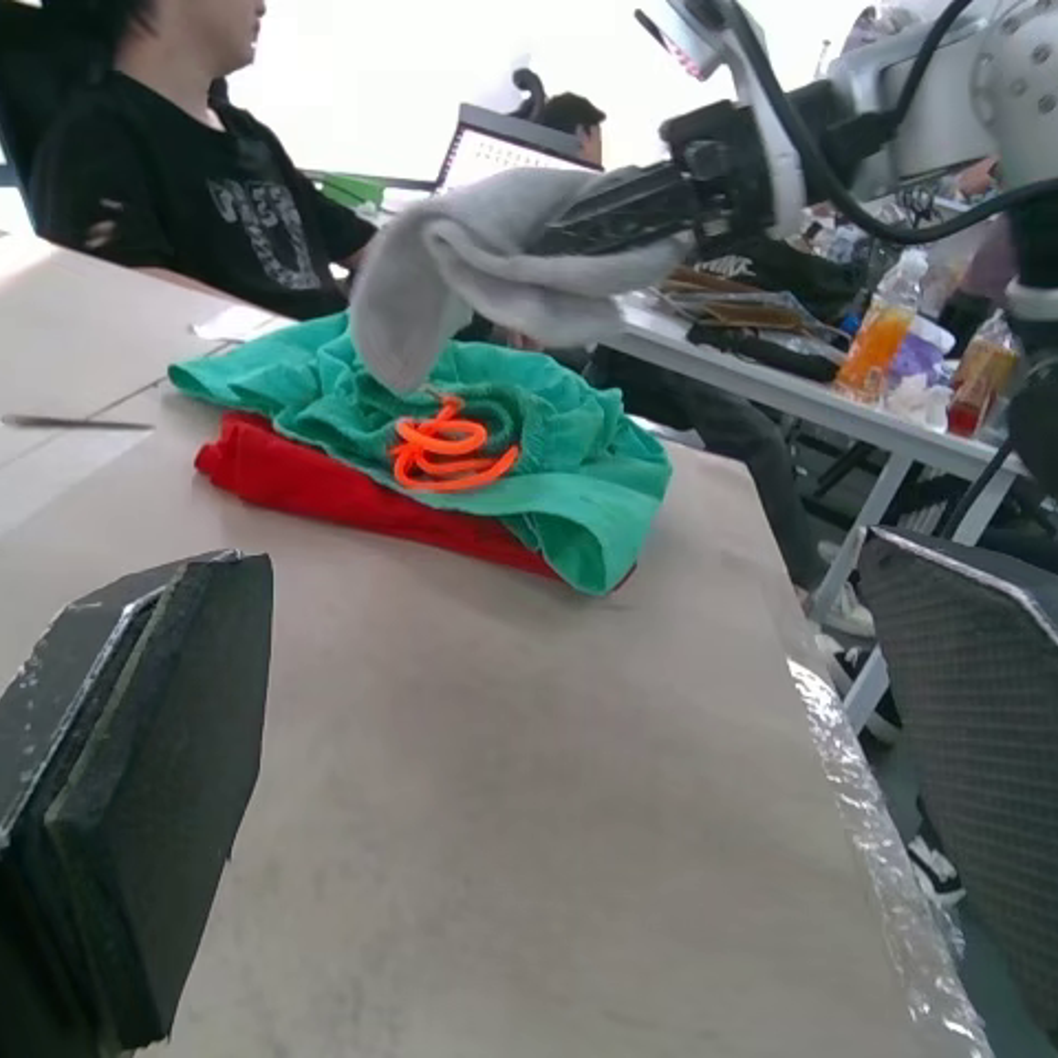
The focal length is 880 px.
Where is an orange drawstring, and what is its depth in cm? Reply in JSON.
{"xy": [437, 439], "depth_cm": 41.7}
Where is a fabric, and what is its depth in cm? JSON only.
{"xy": [137, 186], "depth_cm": 89.1}
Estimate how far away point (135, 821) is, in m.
0.061
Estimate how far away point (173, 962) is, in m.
0.066
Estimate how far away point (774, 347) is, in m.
1.301
